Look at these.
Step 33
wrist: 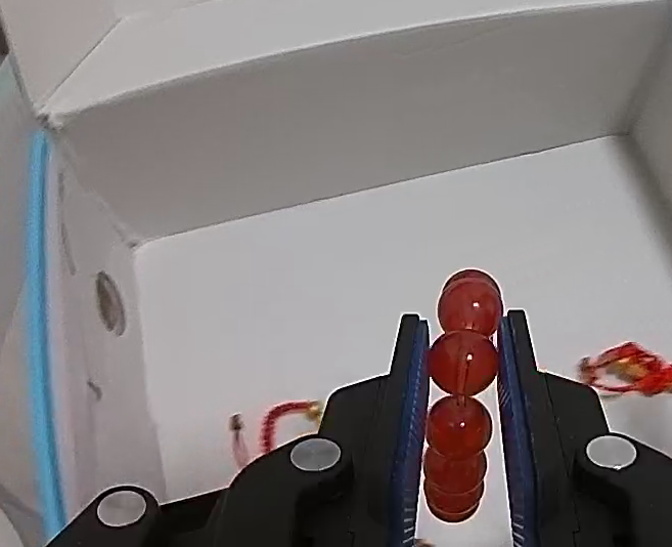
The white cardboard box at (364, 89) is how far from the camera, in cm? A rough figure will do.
30 cm
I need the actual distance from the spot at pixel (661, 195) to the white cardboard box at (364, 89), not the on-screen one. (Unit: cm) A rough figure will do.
20 cm
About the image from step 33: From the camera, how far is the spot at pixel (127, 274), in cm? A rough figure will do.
36 cm
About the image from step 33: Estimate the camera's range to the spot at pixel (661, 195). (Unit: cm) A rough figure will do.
35 cm
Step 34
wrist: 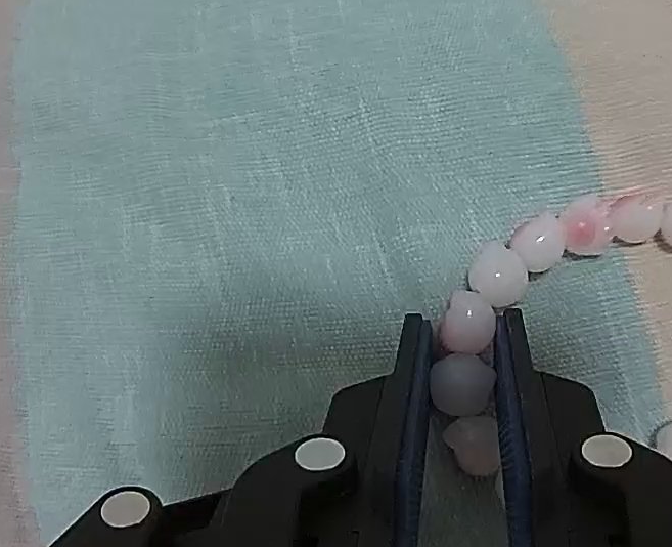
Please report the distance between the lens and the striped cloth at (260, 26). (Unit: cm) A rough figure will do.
15 cm
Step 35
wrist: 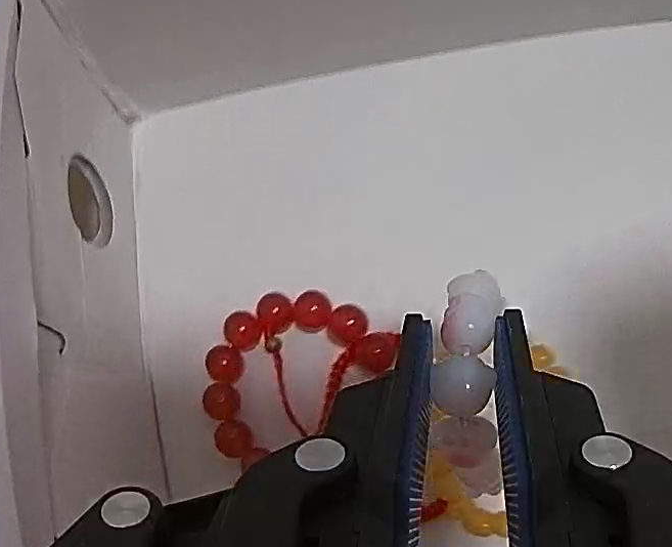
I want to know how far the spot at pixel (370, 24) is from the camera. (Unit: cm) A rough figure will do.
23 cm
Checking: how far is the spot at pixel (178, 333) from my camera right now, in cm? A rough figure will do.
24 cm
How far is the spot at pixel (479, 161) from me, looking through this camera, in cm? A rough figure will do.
24 cm
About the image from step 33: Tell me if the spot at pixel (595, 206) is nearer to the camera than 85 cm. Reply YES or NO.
YES
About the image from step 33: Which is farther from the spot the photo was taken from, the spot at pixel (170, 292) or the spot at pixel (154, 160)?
the spot at pixel (170, 292)
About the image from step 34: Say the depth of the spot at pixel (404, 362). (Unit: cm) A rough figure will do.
11 cm
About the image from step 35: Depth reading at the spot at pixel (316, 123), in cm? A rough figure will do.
26 cm
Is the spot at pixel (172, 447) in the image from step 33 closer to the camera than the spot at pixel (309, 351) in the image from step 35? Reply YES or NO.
NO
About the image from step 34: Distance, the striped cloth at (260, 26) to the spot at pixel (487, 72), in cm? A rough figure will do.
6 cm
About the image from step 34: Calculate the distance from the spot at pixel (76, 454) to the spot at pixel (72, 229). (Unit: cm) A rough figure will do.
5 cm
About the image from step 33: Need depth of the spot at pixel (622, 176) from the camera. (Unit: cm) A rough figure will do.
36 cm
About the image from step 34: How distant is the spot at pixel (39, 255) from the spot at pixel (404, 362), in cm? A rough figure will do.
9 cm
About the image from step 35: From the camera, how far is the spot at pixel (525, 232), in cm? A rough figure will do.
23 cm
